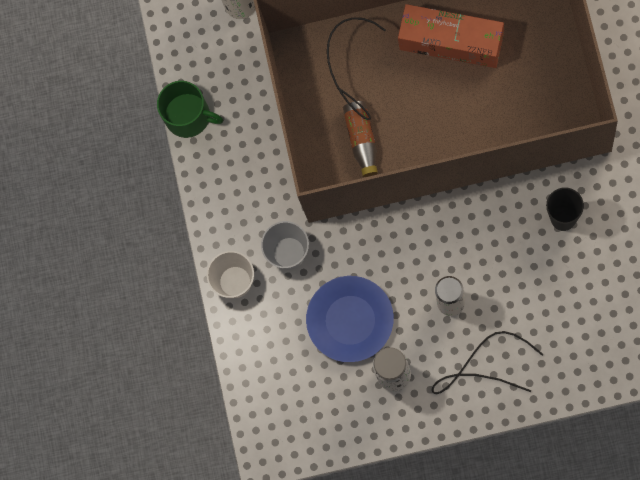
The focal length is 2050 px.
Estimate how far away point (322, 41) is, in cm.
403.8
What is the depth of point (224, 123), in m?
4.02
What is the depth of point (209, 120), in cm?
400.1
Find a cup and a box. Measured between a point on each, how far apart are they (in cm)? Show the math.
Cup: at (285, 245), depth ≈ 395.6 cm
Box: at (451, 36), depth ≈ 393.8 cm
Difference across the image ≈ 51.3 cm
Depth difference = 395.6 − 393.8 = 1.8 cm
Distance = √(difference across the image² + depth difference²) = √(51.3² + 1.8²) = 51.3 cm
